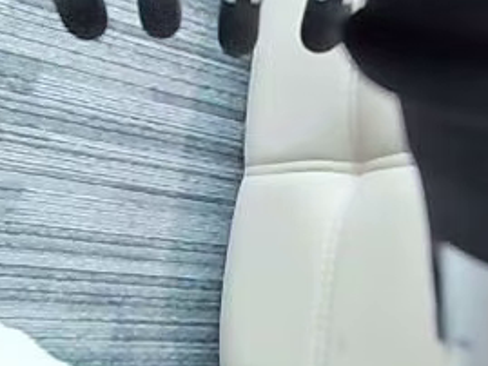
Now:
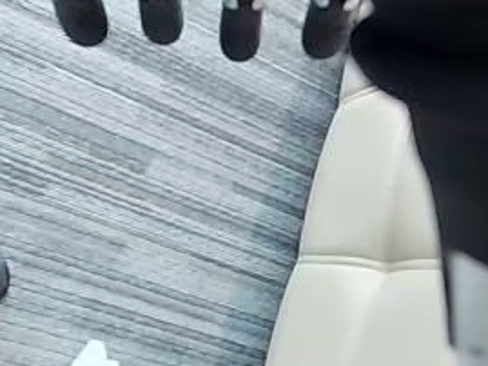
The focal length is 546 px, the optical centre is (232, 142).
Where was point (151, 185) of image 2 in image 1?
[43, 107]
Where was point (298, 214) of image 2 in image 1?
[237, 117]
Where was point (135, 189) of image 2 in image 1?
[21, 115]
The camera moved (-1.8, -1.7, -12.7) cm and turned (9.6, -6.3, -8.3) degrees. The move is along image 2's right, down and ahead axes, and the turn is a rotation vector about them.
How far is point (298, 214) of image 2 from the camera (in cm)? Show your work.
In image 1: (237, 117)
Lens distortion: small
With the camera's turn undone = (237, 117) rotated by (-9.6, 6.3, 8.3) degrees = (294, 214)
Parallax in x = 294 - 298 = -4 px, too small to triangulate
Depth ≈ 68.0 cm
